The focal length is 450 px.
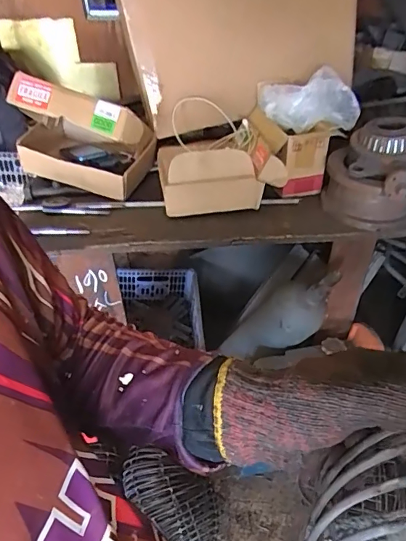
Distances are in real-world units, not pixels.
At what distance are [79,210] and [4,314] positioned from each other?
36.05 inches

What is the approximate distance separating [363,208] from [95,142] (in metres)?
0.689

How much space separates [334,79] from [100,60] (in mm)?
985

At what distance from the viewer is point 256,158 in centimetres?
108.6

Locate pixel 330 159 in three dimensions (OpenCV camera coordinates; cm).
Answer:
(29.9, -22.8, 111.8)

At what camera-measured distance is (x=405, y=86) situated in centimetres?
155.0

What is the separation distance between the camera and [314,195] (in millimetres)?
1163

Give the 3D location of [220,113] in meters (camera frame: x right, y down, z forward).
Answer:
(0.049, -0.348, 1.221)

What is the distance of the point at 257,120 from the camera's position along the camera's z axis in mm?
1241

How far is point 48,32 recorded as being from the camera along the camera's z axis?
1786 mm

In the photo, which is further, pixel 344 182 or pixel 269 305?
pixel 269 305

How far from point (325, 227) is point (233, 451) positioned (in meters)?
0.831

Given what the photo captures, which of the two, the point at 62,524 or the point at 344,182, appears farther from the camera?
the point at 344,182

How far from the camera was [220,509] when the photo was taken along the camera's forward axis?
4.090 feet

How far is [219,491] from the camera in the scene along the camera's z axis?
1.300m

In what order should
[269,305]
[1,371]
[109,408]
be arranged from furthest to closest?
[269,305], [109,408], [1,371]

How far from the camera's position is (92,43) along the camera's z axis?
5.914ft

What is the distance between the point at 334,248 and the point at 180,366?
88.6 cm

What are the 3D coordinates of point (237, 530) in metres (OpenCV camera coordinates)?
(0.104, 0.784, 1.196)

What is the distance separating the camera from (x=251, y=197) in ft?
3.478

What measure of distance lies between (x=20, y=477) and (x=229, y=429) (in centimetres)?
13.1

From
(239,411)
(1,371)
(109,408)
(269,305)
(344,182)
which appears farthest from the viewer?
(269,305)

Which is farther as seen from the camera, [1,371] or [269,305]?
[269,305]
